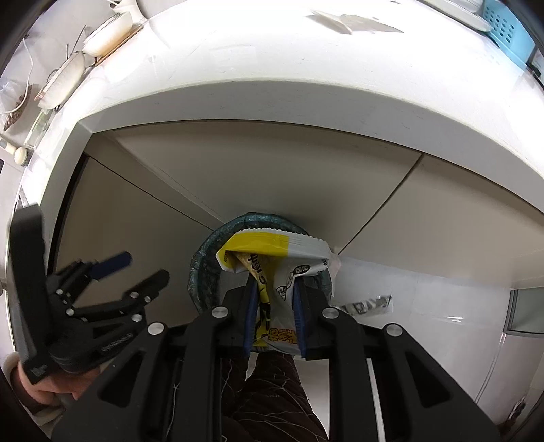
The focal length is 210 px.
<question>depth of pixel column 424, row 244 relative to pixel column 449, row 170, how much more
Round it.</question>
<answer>approximately 21 cm</answer>
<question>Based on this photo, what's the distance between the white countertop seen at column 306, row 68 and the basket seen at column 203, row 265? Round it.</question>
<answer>approximately 42 cm</answer>
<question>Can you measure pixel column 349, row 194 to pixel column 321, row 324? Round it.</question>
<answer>approximately 21 cm</answer>
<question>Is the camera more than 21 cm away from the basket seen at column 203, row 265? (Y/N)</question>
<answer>Y</answer>
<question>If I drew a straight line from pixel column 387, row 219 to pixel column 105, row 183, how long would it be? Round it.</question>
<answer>approximately 47 cm</answer>
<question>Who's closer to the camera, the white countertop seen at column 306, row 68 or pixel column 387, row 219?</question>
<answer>the white countertop seen at column 306, row 68</answer>
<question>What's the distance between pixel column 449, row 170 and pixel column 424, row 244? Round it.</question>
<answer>approximately 27 cm</answer>
